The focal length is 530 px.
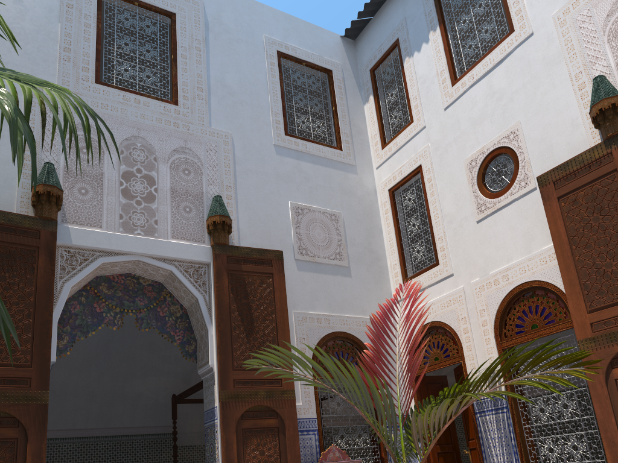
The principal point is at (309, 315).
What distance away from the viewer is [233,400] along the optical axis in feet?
12.2

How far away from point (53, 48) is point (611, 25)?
3.84 metres

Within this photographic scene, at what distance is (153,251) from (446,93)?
9.11 ft

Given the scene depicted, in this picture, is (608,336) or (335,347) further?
(335,347)

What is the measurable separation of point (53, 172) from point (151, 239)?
30.0 inches

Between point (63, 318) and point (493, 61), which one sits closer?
point (63, 318)

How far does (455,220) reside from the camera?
14.1 feet

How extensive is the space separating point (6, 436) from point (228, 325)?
1.56 metres

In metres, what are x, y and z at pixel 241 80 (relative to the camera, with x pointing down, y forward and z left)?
(-2.12, 4.78, 0.61)

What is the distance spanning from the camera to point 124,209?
3.83 meters

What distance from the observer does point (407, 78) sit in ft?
16.3

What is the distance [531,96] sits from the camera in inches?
148

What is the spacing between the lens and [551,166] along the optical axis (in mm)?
3578

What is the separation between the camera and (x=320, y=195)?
485 cm

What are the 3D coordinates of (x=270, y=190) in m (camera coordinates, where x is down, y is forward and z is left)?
(-1.07, 4.57, 0.33)

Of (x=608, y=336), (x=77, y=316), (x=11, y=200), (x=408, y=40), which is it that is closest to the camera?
(x=608, y=336)

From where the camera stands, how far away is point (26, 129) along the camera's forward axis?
2249 millimetres

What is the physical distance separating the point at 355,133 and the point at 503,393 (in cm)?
359

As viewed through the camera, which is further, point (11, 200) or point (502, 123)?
point (502, 123)

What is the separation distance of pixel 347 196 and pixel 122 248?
7.30 ft

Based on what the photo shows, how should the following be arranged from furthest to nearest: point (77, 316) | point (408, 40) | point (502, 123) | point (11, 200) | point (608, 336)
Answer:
point (408, 40), point (502, 123), point (77, 316), point (11, 200), point (608, 336)

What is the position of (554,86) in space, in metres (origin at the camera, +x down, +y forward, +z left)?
(-1.56, 3.60, -1.67)

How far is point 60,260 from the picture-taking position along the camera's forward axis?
3.50 m
